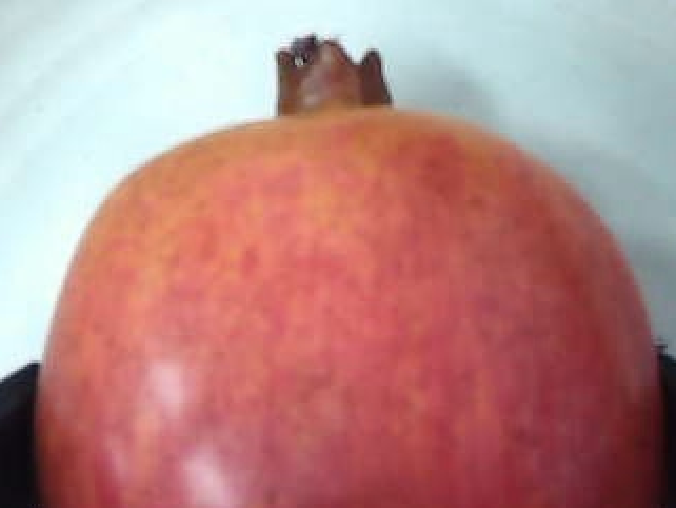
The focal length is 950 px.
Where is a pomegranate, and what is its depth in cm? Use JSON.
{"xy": [352, 409], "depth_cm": 8.5}
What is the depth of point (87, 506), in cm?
9.1
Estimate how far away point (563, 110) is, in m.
0.170
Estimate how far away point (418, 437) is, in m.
0.085
